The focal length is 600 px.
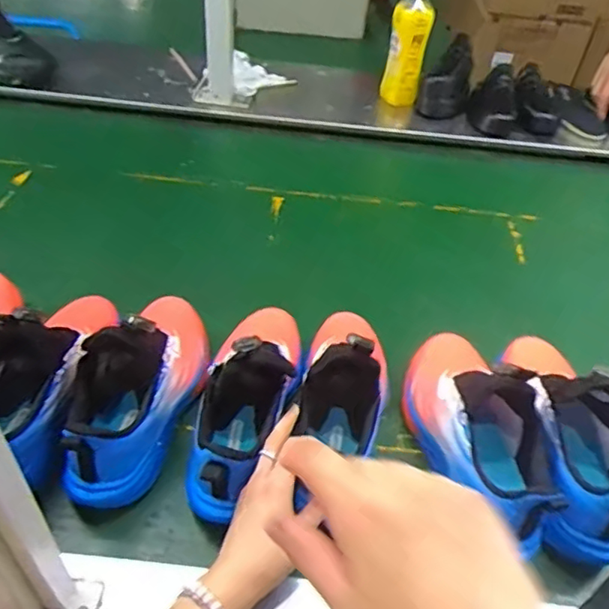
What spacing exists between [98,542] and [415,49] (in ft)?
3.154

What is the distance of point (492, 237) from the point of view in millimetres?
871

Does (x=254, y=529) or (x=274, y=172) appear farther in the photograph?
(x=274, y=172)

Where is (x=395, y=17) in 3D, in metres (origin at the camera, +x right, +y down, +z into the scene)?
(0.166, -0.522, 1.089)

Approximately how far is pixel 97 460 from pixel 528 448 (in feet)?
1.268

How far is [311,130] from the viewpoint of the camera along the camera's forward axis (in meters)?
1.114

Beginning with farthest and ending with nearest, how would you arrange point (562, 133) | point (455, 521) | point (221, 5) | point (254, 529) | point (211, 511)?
point (562, 133) → point (221, 5) → point (211, 511) → point (254, 529) → point (455, 521)

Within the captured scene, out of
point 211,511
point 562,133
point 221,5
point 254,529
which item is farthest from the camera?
point 562,133

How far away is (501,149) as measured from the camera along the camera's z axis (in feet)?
3.948

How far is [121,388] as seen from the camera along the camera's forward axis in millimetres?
605

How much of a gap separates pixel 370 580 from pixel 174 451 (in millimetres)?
429

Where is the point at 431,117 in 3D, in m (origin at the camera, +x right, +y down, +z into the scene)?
(0.245, -0.360, 1.153)

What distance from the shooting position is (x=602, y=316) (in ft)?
2.978

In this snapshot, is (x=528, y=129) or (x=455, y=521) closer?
(x=455, y=521)

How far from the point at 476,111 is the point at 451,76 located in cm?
8.5

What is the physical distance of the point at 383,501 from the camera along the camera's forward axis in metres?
0.222

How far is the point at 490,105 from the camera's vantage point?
3.754 feet

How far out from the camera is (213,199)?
1009 mm

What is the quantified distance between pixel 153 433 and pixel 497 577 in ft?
1.380

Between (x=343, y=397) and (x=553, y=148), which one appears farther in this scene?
(x=553, y=148)

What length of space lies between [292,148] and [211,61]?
210 mm

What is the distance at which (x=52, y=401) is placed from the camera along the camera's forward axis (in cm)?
54.9

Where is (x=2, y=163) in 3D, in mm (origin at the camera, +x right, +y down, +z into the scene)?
(-422, -197, 836)
